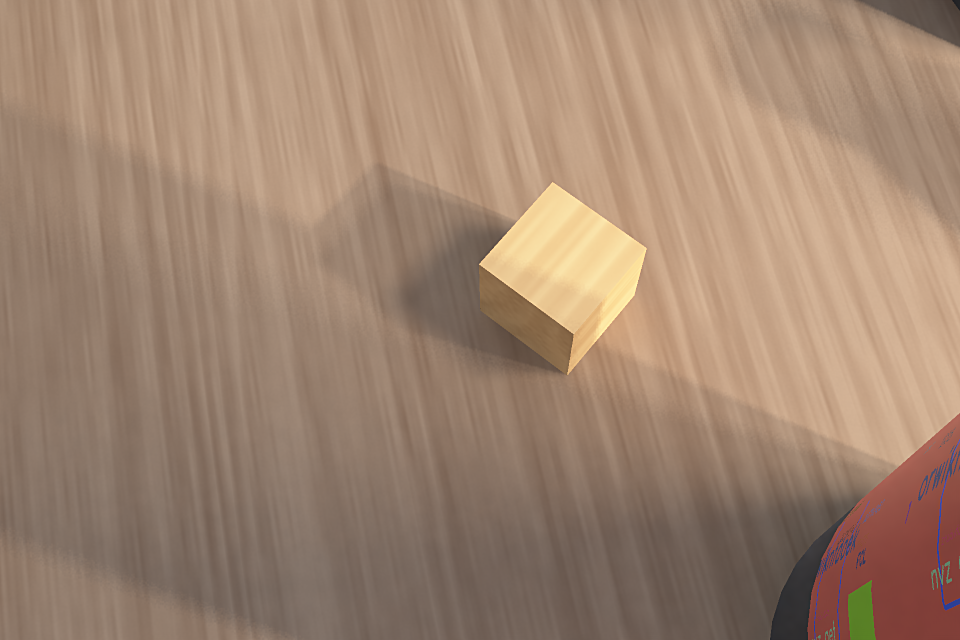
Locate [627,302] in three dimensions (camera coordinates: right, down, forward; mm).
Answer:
(39, -5, 326)

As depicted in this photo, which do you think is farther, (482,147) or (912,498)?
(482,147)

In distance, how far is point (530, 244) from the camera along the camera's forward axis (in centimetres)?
30.1

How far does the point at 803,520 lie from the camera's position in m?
0.304

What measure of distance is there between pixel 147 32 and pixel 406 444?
0.488 ft

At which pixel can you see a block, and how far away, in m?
(559, 277), 0.298 m

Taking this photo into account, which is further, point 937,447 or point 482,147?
point 482,147

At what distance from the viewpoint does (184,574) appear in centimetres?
30.1

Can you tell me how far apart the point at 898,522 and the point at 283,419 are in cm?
16.4

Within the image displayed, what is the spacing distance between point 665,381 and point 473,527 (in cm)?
6.3

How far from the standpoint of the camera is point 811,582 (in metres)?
0.263

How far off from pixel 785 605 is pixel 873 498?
0.187 feet

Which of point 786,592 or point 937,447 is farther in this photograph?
point 786,592

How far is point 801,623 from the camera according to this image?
262mm

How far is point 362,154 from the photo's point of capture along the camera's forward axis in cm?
34.5

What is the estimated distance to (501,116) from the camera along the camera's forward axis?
349 mm

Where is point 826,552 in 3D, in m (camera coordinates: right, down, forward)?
(0.073, 0.049, 0.258)

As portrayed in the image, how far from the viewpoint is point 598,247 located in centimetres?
30.1
